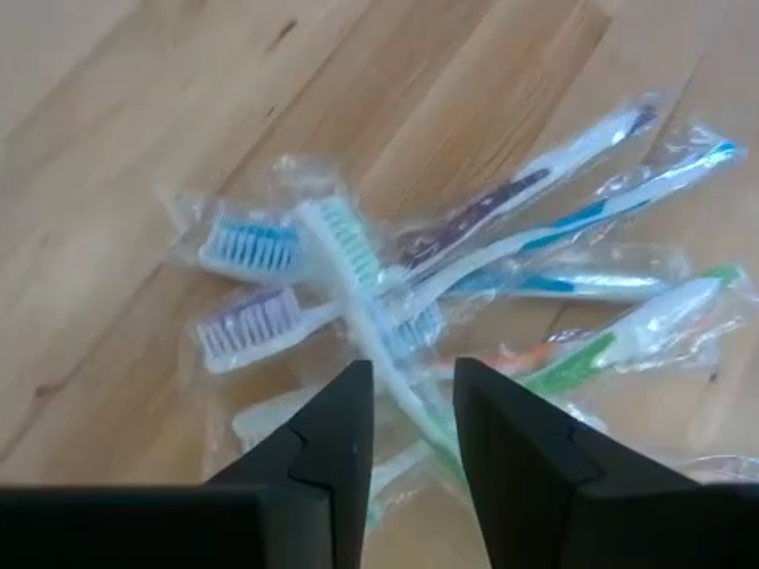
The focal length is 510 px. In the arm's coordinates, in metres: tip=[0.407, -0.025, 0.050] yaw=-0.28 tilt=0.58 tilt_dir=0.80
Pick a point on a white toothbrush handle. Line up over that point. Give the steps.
White toothbrush handle: at (385, 356)
Spot straight below the gripper: (349, 374)
Error right in the image: about 0.008 m
Error up in the image: about 0.006 m
Image right, in the arm's axes = (cos(yaw), sin(yaw)) = (cos(-0.28), sin(-0.28)) = (0.961, -0.276)
Image up, in the arm's axes = (-sin(yaw), cos(yaw)) = (0.276, 0.961)
Move = error right * image right + error up * image up = 0.008 * (0.961, -0.276) + 0.006 * (0.276, 0.961) = (0.009, 0.004) m
Target = tip + move = (0.407, -0.025) + (0.009, 0.004) = (0.416, -0.021) m
Distance to move = sqrt(0.009^2 + 0.004^2) = 0.010 m
Lined up already (within 0.02 m)? 0.010 < 0.02, so yes
